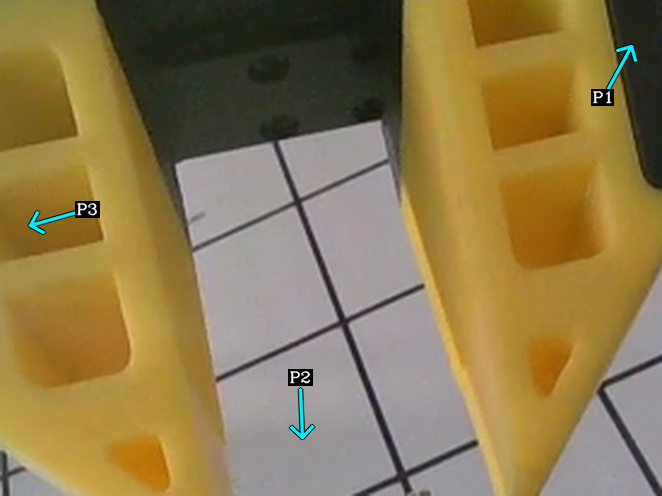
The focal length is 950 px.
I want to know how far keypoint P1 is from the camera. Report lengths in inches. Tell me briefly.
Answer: 4.0 in from the camera.
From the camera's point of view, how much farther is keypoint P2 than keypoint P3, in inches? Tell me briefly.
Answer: Roughly 14.5 in farther from the camera.
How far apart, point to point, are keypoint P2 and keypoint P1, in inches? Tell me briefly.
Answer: approx 15.4 in
